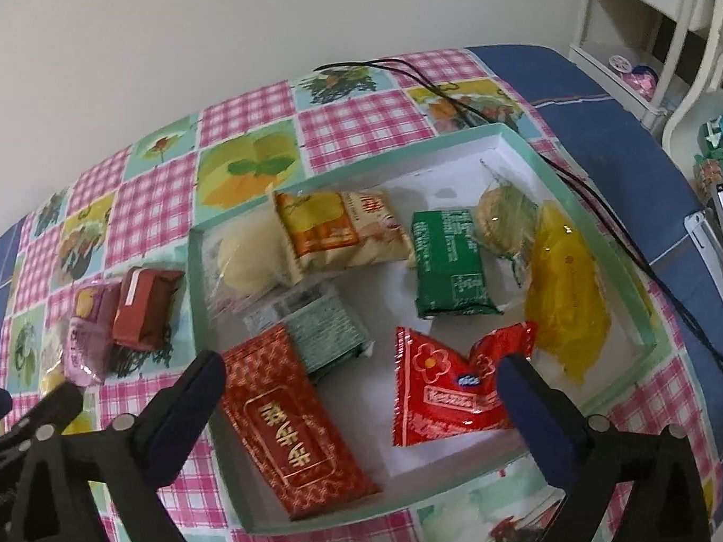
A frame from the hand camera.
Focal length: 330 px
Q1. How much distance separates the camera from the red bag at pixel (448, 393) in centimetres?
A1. Approximately 14.7 cm

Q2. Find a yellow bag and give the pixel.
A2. (564, 298)

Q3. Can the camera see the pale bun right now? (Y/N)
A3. Y

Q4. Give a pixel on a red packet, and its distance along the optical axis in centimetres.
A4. (294, 425), 16.1 cm

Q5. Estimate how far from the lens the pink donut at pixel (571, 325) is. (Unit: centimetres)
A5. I can't answer that: there isn't a pink donut in the photo.

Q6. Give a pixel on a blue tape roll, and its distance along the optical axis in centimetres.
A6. I can't answer that: there isn't a blue tape roll in the photo.

